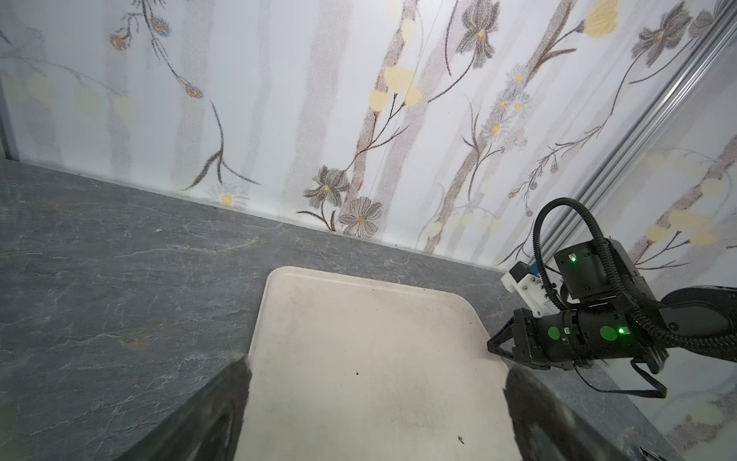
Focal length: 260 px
Compute the displacement from the fingertips to the beige tray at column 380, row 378 in the end-effector frame.
Options: right by 7 millimeters, up by 224 millimeters, forward by 154 millimeters | right by 7 millimeters, down by 224 millimeters, forward by 154 millimeters
right by 7 millimeters, down by 224 millimeters, forward by 154 millimeters
